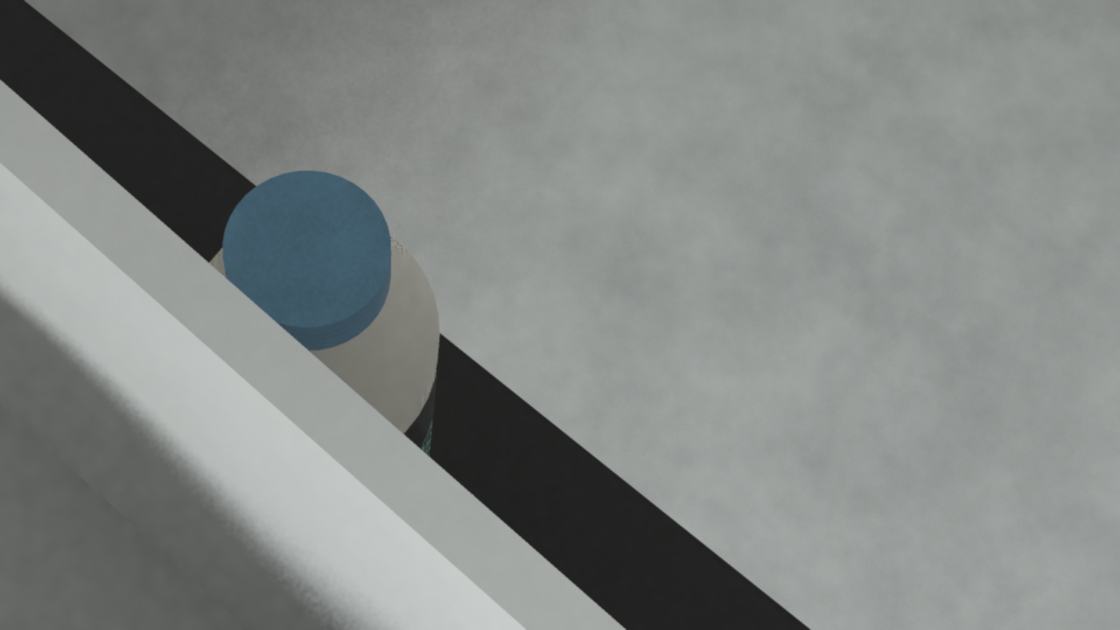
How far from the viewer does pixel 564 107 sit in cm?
140.5

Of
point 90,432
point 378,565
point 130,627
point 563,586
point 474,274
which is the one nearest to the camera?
point 563,586

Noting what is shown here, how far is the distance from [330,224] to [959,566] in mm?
964

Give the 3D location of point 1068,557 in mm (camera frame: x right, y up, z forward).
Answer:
(292, -140, 1334)

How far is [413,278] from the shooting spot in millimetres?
449

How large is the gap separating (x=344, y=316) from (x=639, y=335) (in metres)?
0.953

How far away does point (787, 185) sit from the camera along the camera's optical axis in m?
1.399

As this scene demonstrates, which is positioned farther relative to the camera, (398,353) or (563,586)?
(398,353)

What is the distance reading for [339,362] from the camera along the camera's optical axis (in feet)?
1.409

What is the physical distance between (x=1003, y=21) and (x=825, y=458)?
0.311m

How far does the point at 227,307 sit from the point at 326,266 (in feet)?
0.278

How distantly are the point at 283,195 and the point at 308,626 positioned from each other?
0.307 ft

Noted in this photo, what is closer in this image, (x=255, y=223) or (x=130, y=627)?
(x=255, y=223)

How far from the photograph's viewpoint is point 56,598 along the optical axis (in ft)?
1.742

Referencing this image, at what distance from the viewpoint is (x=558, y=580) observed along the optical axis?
1.047ft

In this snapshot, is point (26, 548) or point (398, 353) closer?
point (398, 353)

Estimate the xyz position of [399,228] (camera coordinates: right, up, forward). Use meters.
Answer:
(-0.095, 0.051, 1.370)

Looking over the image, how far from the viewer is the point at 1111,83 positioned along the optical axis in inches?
56.62

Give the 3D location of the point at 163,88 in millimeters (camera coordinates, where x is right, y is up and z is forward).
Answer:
(-238, 135, 1389)

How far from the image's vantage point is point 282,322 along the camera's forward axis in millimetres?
409

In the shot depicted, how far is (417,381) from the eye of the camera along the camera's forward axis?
0.450 m

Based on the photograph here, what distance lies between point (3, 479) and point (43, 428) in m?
0.025

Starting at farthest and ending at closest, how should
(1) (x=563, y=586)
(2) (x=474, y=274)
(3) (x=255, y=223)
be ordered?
(2) (x=474, y=274)
(3) (x=255, y=223)
(1) (x=563, y=586)
